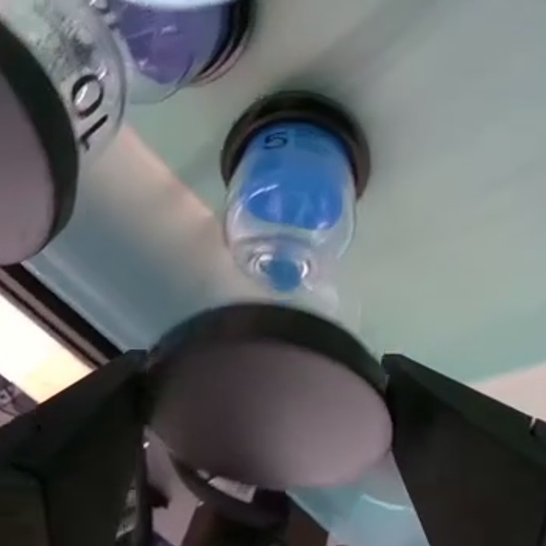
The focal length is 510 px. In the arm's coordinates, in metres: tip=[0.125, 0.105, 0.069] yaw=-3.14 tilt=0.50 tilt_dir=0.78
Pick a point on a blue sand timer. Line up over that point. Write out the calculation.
Blue sand timer: at (289, 219)
Going straight down, the gripper lands at: (291, 302)
Error right in the picture ≈ -0.005 m
Error up in the picture ≈ 0.016 m
Picture right, in the arm's axes = (cos(yaw), sin(yaw)) = (cos(-3.14), sin(-3.14)) = (-1.000, -0.002)
Picture up, in the arm's axes = (-sin(yaw), cos(yaw)) = (0.002, -1.000)
Move = error right × picture right + error up × picture up = -0.005 × (-1.000, -0.002) + 0.016 × (0.002, -1.000) = (0.005, -0.016) m
Goal = tip + move = (0.125, 0.105) + (0.005, -0.016) = (0.130, 0.089) m
Distance to move = √(0.005² + (-0.016)²) = 0.017 m
Lined up before moving (within 0.02 m)? 0.017 < 0.02, so yes
